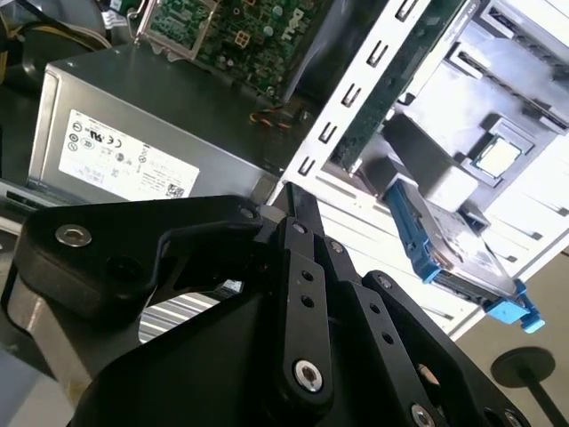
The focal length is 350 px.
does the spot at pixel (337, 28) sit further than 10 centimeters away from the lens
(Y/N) Y.
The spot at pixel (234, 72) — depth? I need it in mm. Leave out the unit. 320
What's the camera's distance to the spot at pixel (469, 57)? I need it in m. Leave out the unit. 0.296
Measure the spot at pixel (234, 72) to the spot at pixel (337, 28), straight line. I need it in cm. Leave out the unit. 16.6
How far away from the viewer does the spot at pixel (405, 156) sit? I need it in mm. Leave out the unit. 302
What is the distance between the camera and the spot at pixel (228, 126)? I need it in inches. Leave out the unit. 9.5
